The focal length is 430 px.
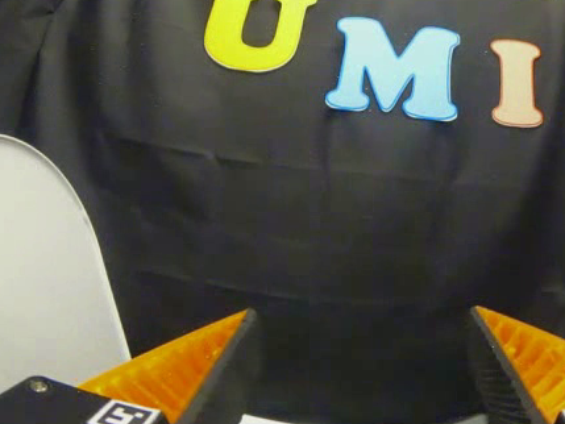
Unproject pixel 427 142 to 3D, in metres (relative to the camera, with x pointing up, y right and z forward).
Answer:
(0.213, 0.395, 1.118)

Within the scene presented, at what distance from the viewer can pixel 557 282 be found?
3.657 ft

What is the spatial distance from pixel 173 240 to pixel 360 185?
0.537 meters

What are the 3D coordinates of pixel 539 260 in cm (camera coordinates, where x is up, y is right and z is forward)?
(-19.8, 75.3, 113.3)

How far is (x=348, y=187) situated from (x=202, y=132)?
1.414ft

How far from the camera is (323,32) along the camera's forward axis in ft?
3.677

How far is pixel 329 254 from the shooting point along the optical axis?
3.754 ft

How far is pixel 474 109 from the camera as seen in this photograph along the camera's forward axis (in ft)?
3.637

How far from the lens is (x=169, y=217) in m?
1.164

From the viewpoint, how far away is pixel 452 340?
3.840ft

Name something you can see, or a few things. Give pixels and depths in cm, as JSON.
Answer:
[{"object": "black cloth wall", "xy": [352, 236], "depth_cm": 113.9}]

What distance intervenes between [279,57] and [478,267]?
35.14 inches

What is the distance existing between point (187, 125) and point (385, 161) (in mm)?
552

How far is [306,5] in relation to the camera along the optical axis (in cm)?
112.1

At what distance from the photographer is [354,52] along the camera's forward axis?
1109mm
